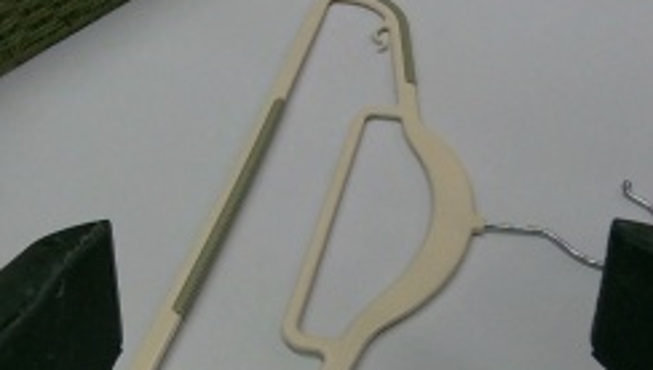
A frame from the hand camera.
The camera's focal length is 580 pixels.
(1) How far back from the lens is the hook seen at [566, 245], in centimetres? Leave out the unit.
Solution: 25.3
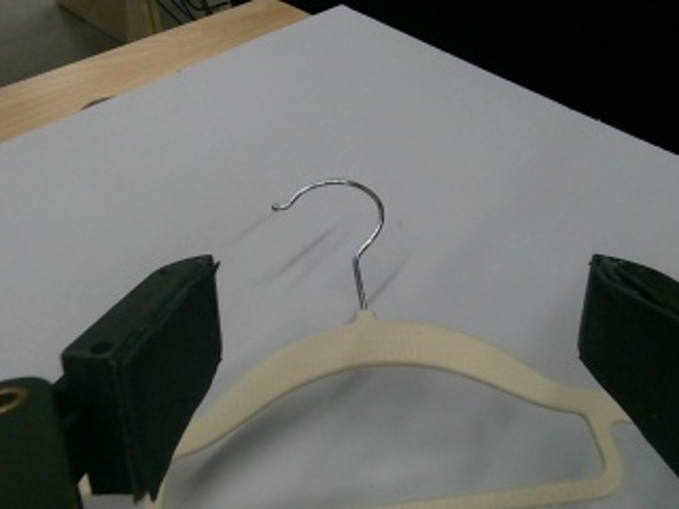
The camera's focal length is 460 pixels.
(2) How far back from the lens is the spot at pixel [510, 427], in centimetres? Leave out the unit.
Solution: 19.7
